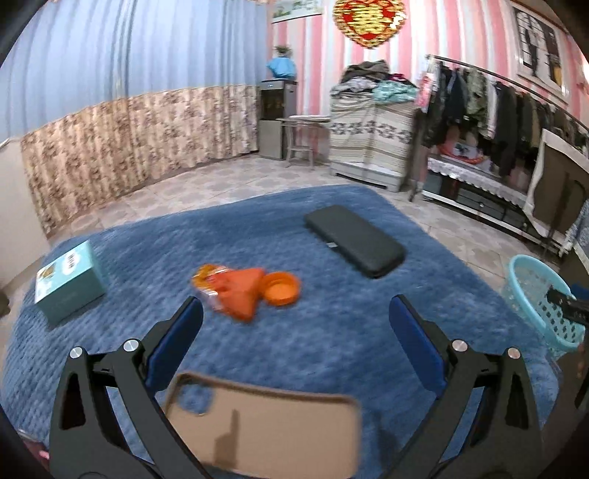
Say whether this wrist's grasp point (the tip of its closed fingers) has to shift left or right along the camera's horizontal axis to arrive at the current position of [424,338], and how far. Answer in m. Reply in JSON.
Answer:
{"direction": "right", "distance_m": 0.049}

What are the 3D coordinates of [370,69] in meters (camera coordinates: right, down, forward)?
(0.696, -1.522, 1.592)

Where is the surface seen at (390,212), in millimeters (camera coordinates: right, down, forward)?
(182, -42, 404)

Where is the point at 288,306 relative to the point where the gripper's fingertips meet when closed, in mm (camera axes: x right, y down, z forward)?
(-6, 40, 102)

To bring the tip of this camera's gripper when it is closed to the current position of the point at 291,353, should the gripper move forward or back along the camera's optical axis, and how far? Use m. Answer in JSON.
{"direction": "forward", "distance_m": 0.055}

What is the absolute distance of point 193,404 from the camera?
13.2cm

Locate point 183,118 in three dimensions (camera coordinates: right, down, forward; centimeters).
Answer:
(-119.6, -126.3, 201.2)

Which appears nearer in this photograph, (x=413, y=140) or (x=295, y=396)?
(x=295, y=396)

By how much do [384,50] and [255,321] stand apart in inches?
105.81

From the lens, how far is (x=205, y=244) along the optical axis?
1.015 feet

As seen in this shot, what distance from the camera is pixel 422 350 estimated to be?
0.226ft

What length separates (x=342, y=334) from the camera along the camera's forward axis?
201 millimetres

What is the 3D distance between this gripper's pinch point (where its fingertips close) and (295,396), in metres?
0.091

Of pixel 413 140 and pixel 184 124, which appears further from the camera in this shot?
pixel 184 124

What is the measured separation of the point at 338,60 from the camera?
6.585 ft

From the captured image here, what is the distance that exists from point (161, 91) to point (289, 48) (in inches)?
66.36

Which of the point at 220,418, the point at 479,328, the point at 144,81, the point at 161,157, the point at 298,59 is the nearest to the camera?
the point at 220,418

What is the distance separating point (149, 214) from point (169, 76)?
4.832 feet

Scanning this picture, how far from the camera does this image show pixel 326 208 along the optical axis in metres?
0.378

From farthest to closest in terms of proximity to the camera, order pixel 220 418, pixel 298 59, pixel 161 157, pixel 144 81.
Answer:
1. pixel 298 59
2. pixel 161 157
3. pixel 144 81
4. pixel 220 418

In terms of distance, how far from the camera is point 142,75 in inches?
54.88

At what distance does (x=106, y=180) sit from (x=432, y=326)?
2405mm

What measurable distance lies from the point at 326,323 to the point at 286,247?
13.2cm

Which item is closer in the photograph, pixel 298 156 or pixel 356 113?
pixel 356 113

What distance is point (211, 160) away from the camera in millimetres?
2543

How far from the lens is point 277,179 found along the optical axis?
2097 millimetres

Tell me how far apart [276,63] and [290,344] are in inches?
117.27
